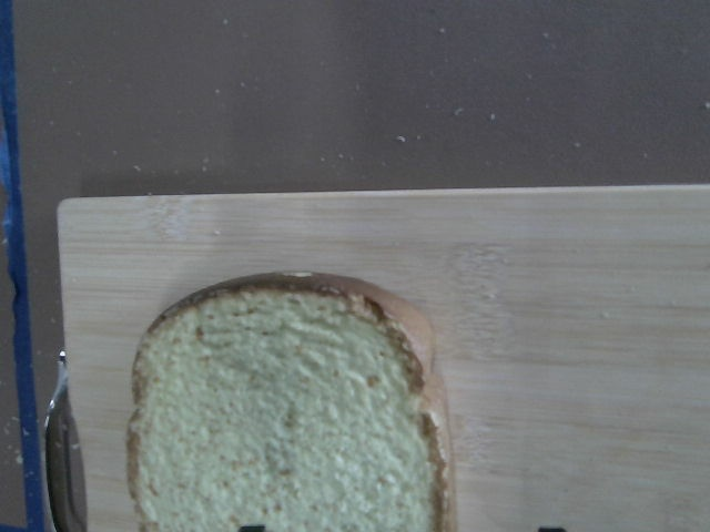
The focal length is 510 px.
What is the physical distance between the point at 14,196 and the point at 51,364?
76mm

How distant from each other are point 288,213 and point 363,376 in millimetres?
63

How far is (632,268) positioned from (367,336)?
8.3cm

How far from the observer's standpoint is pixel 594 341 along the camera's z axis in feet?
0.53

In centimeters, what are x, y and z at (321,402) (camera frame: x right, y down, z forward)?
(-1.1, 4.4, 16.3)

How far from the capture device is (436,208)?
0.17m

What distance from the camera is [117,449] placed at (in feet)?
0.68

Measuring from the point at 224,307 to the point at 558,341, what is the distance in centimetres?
10.8

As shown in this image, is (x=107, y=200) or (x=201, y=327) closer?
(x=201, y=327)

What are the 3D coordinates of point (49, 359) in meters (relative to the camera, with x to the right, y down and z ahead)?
(-0.138, 0.043, 0.230)

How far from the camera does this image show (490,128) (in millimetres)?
175

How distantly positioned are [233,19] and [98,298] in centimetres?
12.0

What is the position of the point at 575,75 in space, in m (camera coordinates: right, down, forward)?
(0.072, -0.062, 0.168)

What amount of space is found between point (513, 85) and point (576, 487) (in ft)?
0.44

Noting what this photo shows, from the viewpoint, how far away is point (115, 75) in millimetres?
208

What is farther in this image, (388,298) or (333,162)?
(333,162)

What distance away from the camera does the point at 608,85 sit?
16.6 cm

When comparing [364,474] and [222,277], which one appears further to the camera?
[222,277]

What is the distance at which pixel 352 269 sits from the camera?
17.8 centimetres

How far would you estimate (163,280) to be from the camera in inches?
7.68

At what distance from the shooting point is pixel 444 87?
17.8 cm
